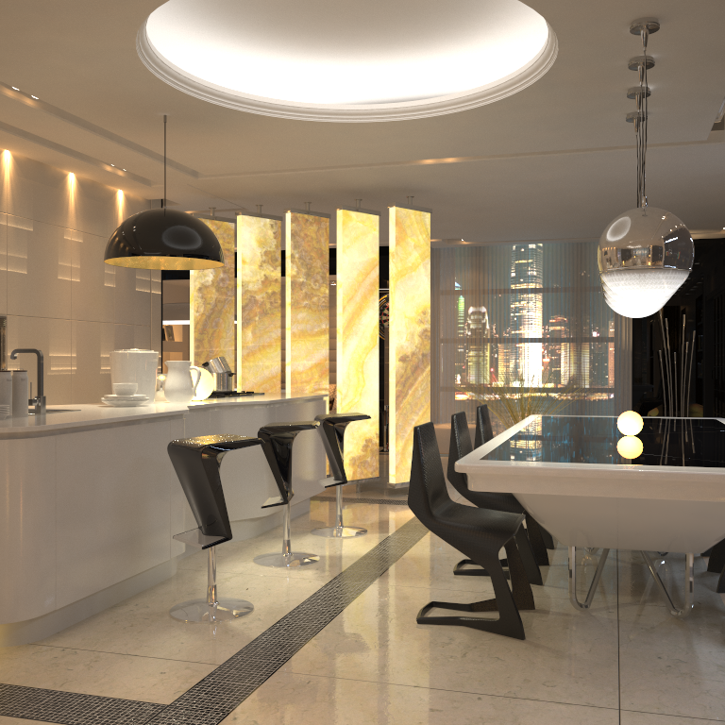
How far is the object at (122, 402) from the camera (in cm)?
471.6
